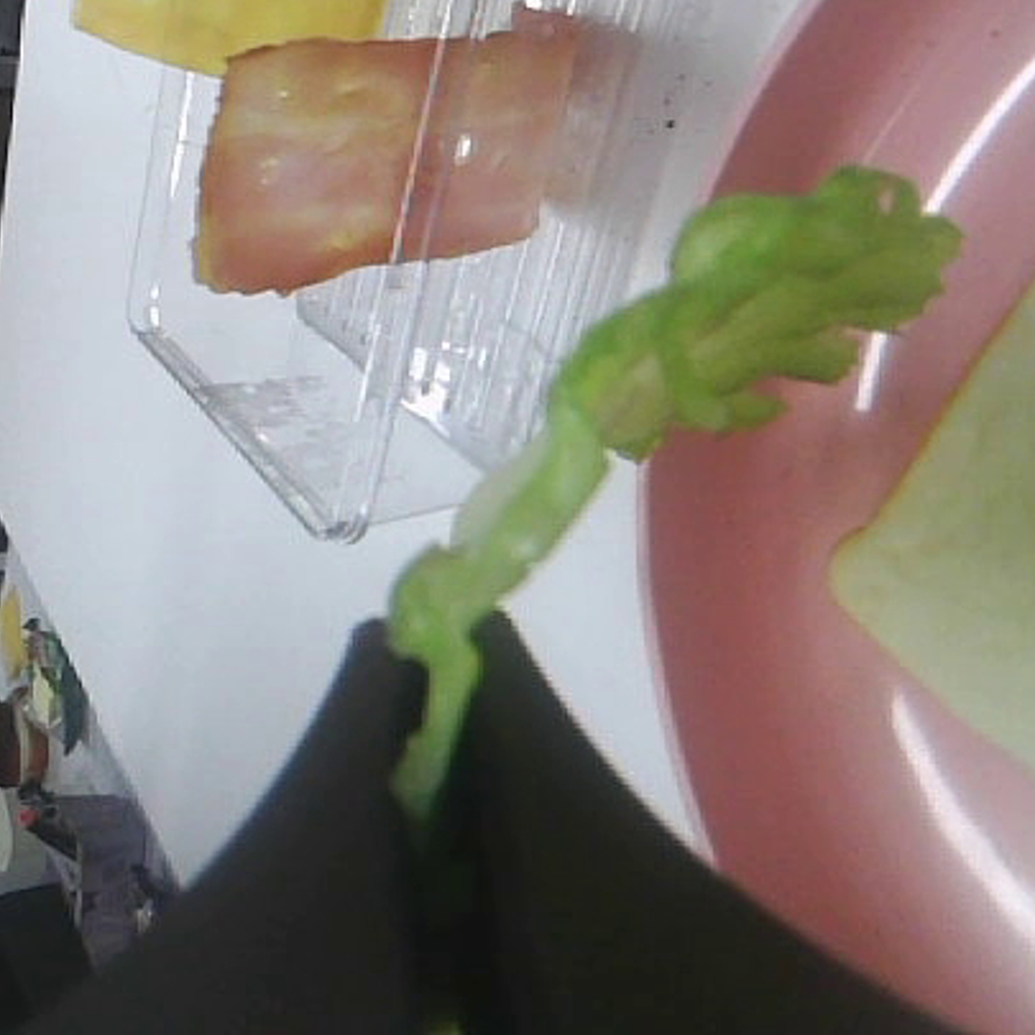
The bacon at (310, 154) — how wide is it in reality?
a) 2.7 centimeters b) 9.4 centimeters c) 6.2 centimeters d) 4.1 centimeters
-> d
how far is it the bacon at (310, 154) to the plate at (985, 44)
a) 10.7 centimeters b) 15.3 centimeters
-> a
